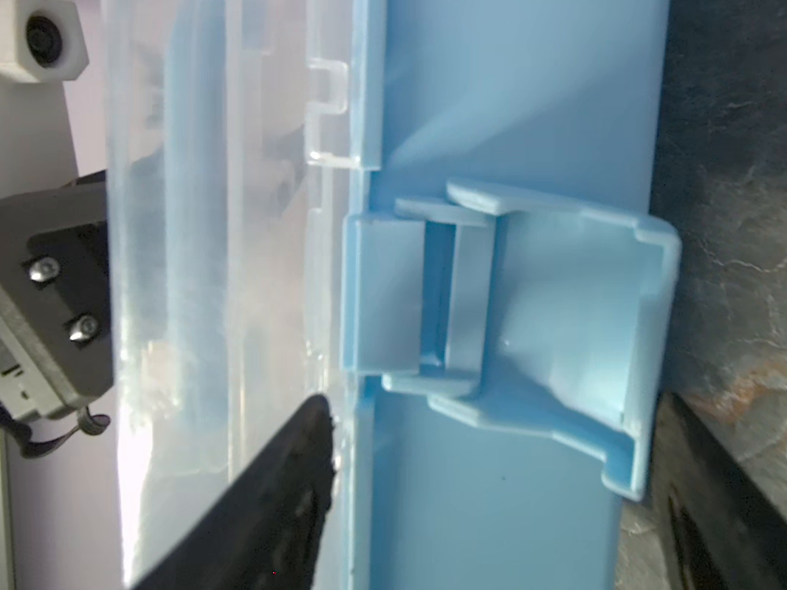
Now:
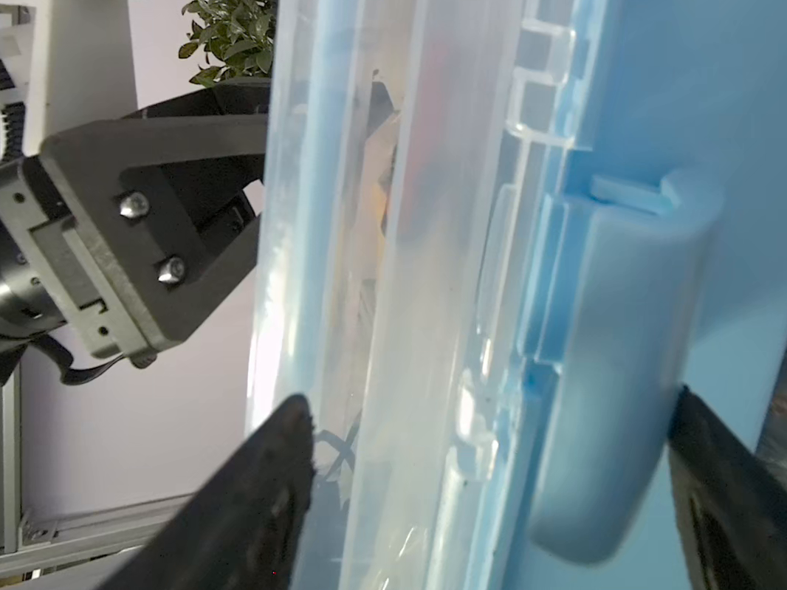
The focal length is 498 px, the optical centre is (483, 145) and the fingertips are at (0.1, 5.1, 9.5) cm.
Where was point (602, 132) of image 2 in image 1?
[393, 150]
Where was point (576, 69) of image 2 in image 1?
[352, 96]
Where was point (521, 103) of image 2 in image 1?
[317, 133]
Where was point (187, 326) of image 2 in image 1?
[101, 381]
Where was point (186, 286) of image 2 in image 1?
[98, 341]
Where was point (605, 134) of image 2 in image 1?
[402, 152]
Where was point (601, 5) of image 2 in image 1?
[364, 37]
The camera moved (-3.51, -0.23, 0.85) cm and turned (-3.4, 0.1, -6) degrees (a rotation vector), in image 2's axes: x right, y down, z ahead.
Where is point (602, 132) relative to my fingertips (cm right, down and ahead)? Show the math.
Match in image 1: (393, 150)
Lens distortion: small
Without the rotation = (393, 150) rotated by (3.4, -0.1, 6) degrees = (393, 111)
Disparity in x = 393 - 602 = -209 px
Pixels from centre = 393 - 483 = -90 px
Depth = (focal length × move right - pixels from centre × move ahead) / disparity = (498 × (-3.51) - (-90) × 0.85) / (-209) = (-1747.98 - (-76.5)) / (-209) = -1671.48 / (-209) = 8.0 cm
Right of the camera = (x - centre x) × depth / focal length = (602 - 483) × 8.0 / 498 = 1.9 cm
Down from the camera = (y - centre y) × depth / focal length = (132 - 145) × 8.0 / 498 = -0.2 cm
From the fingertips = (right, down, depth) - fingertips = (1.9, -0.2, 8.0) - (0.1, 5.1, 9.5) = (1.8, -5.3, -1.5) cm
Between the fingers? no
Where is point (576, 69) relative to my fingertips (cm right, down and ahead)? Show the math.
Match in image 1: (352, 96)
Lens distortion: small
Without the rotation = (352, 96) rotated by (3.4, -0.1, 6) degrees = (357, 52)
Disparity in x = 357 - 576 = -219 px
Pixels from centre = 357 - 483 = -126 px
Depth = (focal length × move right - pixels from centre × move ahead) / disparity = (498 × (-3.51) - (-126) × 0.85) / (-219) = (-1747.98 - (-107.1)) / (-219) = -1640.88 / (-219) = 7.5 cm
Right of the camera = (x - centre x) × depth / focal length = (576 - 483) × 7.5 / 498 = 1.4 cm
Down from the camera = (y - centre y) × depth / focal length = (69 - 145) × 7.5 / 498 = -1.1 cm
From the fingertips = (right, down, depth) - fingertips = (1.4, -1.1, 7.5) - (0.1, 5.1, 9.5) = (1.3, -6.2, -2.0) cm
Between the fingers? no
